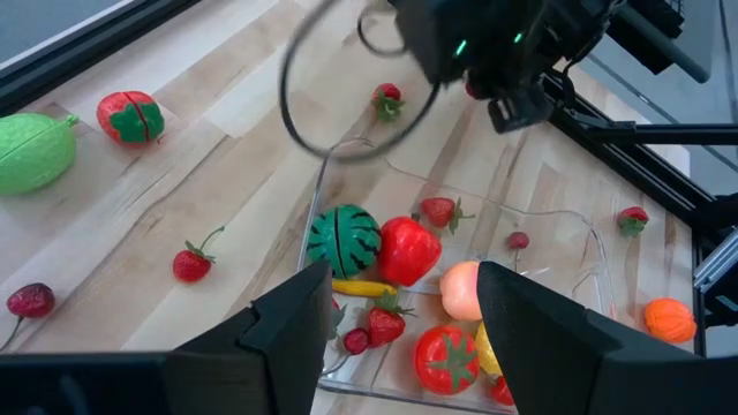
How far is point x=701, y=22 from me, looking through this camera? Measure in cm.

70.1 cm

Of point x=693, y=126 and point x=130, y=219, which is a longer way from the camera?

point x=693, y=126

What's the camera's distance to point x=567, y=384? Measure in cm.

6.6 cm

Point x=130, y=219 to point x=536, y=246, how far? Measure in cm.

41.5 cm

